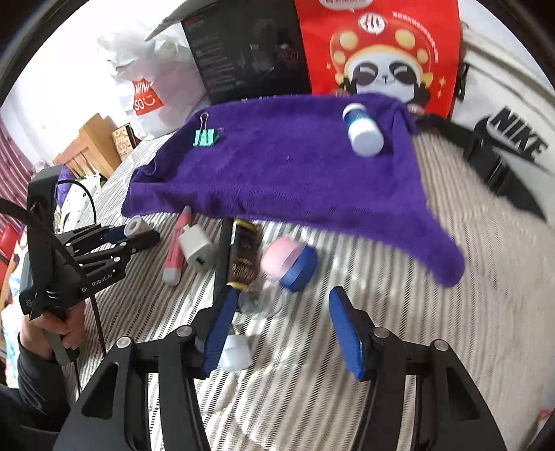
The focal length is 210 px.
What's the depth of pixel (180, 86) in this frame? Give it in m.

About 0.304 m

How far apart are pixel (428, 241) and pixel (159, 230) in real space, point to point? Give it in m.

About 0.268 m

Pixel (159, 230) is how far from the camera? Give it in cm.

About 22.3 cm

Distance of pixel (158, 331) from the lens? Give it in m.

About 0.153 m

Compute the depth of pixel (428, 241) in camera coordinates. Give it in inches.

About 5.0 in

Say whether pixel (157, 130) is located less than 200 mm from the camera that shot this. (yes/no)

No

